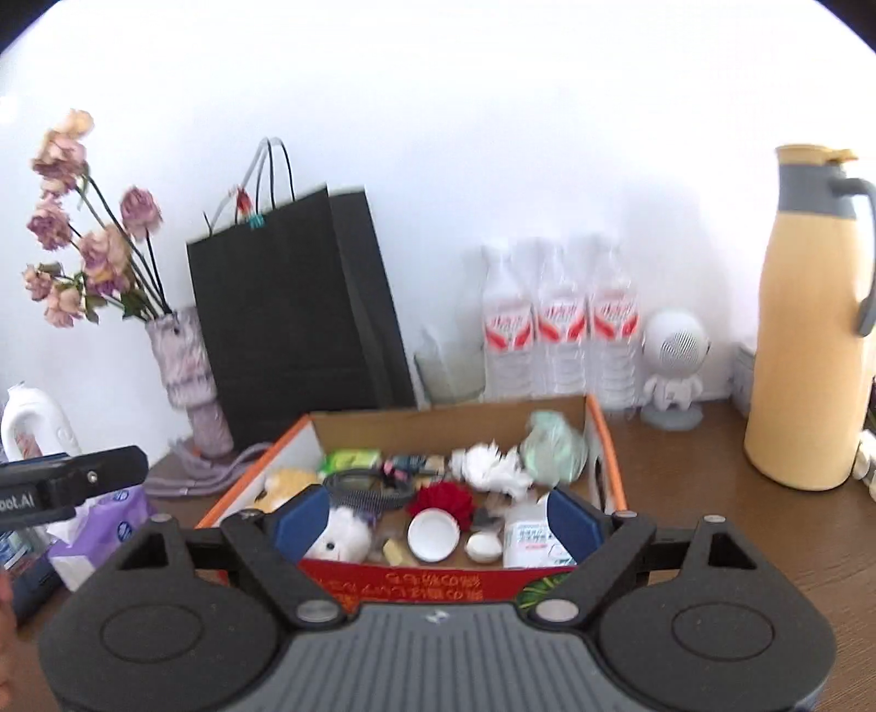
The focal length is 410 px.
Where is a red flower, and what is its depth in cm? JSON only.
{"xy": [442, 497], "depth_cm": 34.9}
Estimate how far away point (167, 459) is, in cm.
61.1
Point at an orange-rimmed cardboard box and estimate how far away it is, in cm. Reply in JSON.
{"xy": [439, 584], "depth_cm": 23.0}
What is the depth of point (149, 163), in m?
0.51
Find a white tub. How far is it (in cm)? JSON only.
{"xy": [528, 540], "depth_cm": 26.4}
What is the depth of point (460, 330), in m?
0.53
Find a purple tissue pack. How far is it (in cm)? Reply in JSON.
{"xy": [104, 525], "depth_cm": 30.8}
